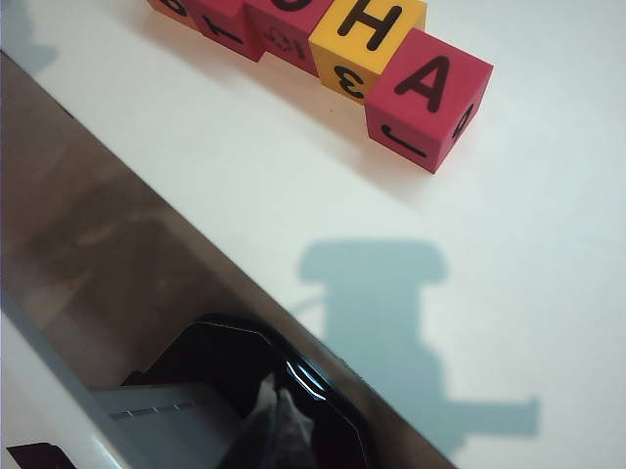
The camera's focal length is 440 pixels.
What's the depth of the surface at (x=47, y=132) in this frame? Report lengths in inches. Digits only. -> 50.6
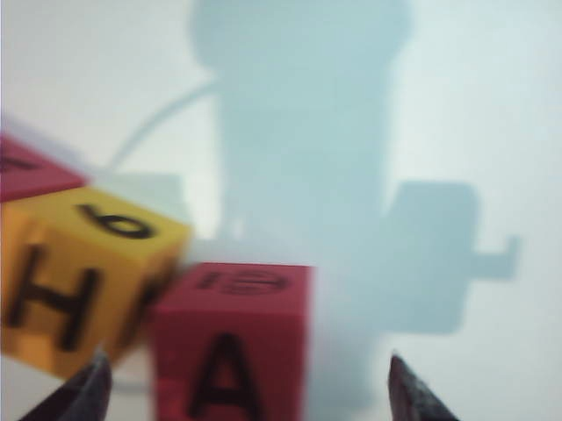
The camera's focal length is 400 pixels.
What's the depth of the surface at (x=216, y=288) in this frame? Report lengths in inches. Digits only. -> 5.5
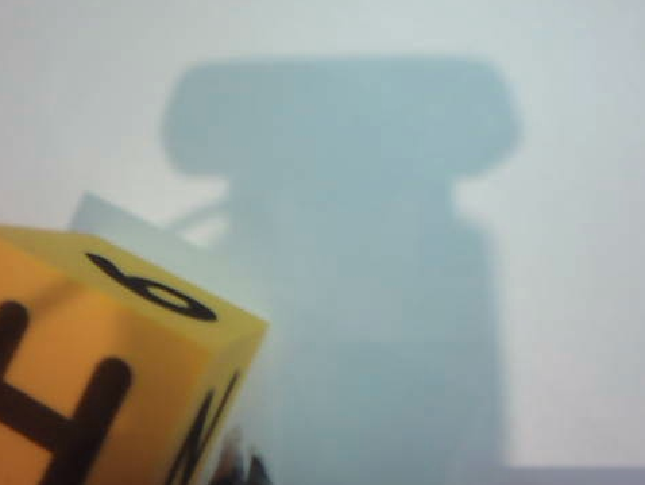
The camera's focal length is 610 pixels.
What's the depth of the surface at (x=524, y=361) in this frame? Report lengths in inches. Digits only. -> 5.5
